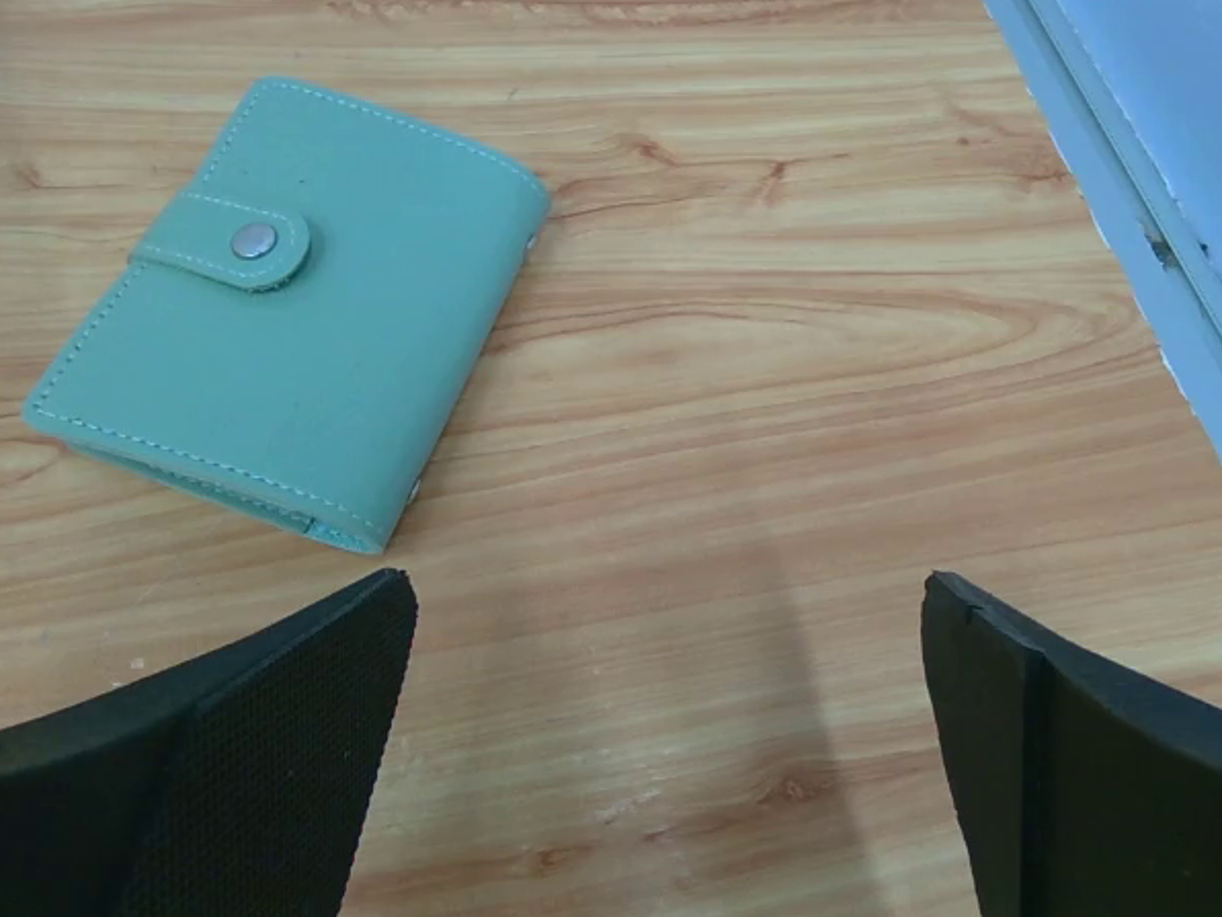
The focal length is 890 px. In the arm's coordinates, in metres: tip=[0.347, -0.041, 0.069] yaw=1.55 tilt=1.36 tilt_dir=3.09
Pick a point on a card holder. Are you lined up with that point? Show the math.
Card holder: pixel (259, 372)
Going straight down, the gripper lands at: (635, 679)
Offset right in the picture ≈ -0.084 m
Offset up in the picture ≈ 0.052 m
Picture right, in the arm's axes = (cos(yaw), sin(yaw)) = (cos(1.55), sin(1.55)) = (0.021, 1.000)
Picture up, in the arm's axes = (-sin(yaw), cos(yaw)) = (-1.000, 0.021)
Move = offset right * picture right + offset up * picture up = -0.084 * (0.021, 1.000) + 0.052 * (-1.000, 0.021) = (-0.054, -0.083) m
Goal = tip + move = (0.347, -0.041) + (-0.054, -0.083) = (0.293, -0.124) m
Length of the move = sqrt((-0.054)^2 + (-0.083)^2) = 0.099 m
Lined up (within 0.02 m)? 0.099 >= 0.02, so no
